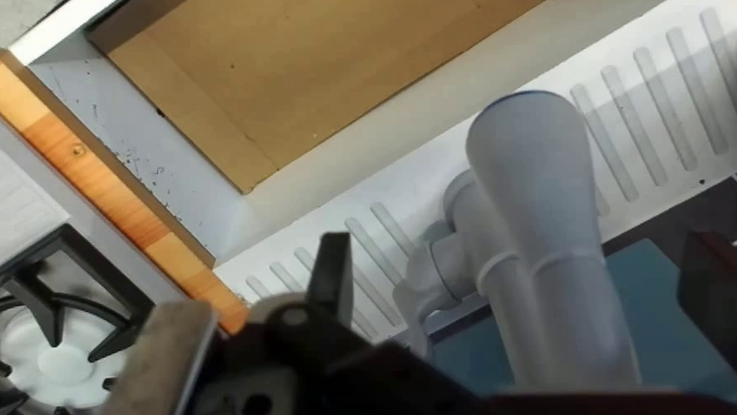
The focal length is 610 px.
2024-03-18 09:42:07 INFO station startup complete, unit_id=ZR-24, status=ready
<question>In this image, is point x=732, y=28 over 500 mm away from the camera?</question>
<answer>No.</answer>
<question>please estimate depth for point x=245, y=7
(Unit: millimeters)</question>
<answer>~392 mm.</answer>
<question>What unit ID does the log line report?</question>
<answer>ZR-24</answer>
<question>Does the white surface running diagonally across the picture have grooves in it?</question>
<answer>Yes, it does.</answer>
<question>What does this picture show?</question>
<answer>A tilted close-up of a kitchen counter with a pale grey faucet, a ridged white drainboard, part of a gas stove, and dark gripper parts along the bottom.</answer>
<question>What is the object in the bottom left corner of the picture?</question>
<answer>A gas stove burner</answer>
